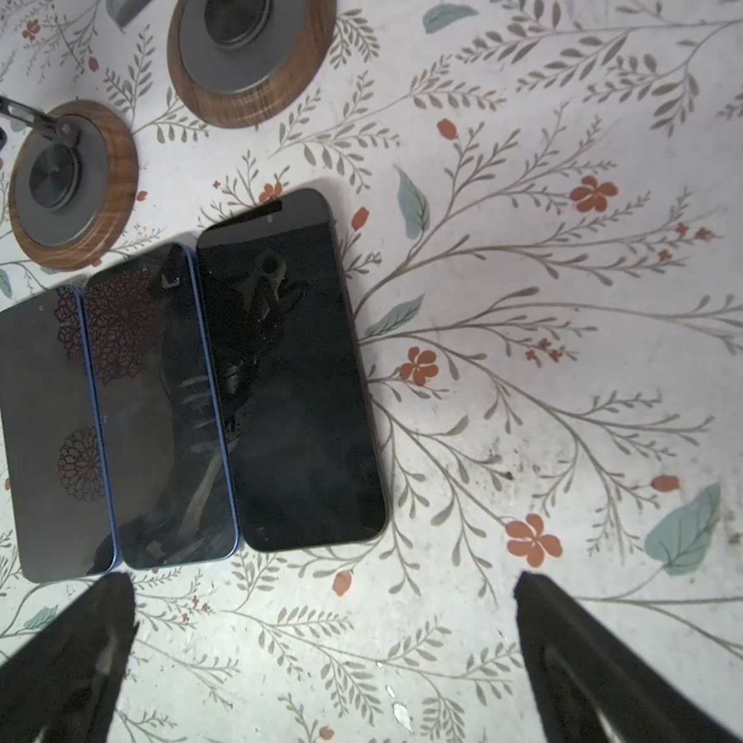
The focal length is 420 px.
What is the projected distance from the fingertips to the phone located at [308, 491] along the approach direction? (Unit: mm) No need to be exact.
=> 76 mm
What lateral correction lines the TCP up with the phone located at [308, 491]? (Unit: mm) No need to be exact.
=> Left by 6 mm
